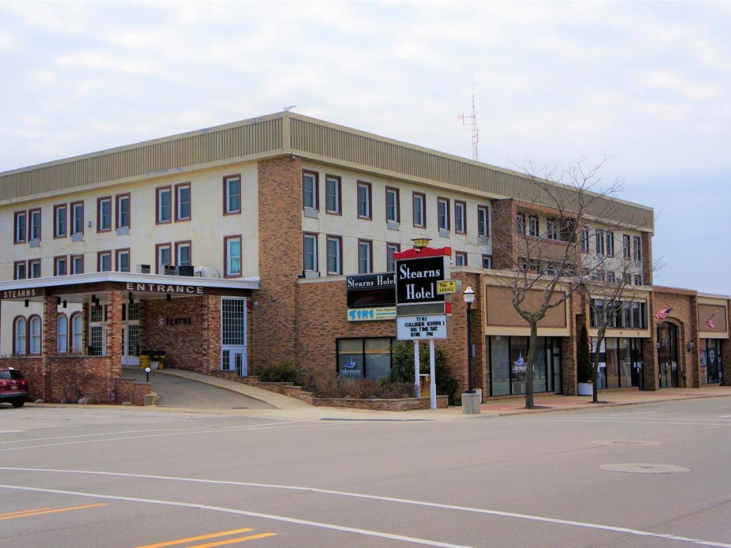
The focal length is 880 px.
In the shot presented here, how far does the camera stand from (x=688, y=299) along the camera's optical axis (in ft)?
172

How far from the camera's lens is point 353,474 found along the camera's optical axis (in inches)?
541

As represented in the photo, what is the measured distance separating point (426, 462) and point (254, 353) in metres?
26.6

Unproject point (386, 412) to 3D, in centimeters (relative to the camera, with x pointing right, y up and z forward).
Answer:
(74, -484, 3074)

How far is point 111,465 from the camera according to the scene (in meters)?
15.8

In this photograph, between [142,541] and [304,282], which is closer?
[142,541]

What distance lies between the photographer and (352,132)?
4328 cm

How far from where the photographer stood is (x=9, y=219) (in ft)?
174

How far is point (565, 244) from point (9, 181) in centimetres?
3391

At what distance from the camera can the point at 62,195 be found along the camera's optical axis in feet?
163

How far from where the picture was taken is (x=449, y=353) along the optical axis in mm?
34719

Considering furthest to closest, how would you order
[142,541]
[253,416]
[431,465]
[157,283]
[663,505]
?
[157,283] > [253,416] > [431,465] > [663,505] > [142,541]

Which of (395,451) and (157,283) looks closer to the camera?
(395,451)

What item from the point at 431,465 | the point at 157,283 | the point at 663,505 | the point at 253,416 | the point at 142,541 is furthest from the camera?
the point at 157,283

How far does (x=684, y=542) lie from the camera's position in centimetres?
873

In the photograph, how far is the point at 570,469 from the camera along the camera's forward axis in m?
14.1

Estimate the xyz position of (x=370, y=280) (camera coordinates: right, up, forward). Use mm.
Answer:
(215, -269, 36847)

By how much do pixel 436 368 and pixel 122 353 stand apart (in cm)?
1643

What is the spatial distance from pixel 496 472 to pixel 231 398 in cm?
2188

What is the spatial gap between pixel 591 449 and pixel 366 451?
440cm

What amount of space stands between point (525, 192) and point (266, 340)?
69.7 ft

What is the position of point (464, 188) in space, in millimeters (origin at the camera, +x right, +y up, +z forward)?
(5525, 4768, 49396)

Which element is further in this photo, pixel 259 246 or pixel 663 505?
pixel 259 246
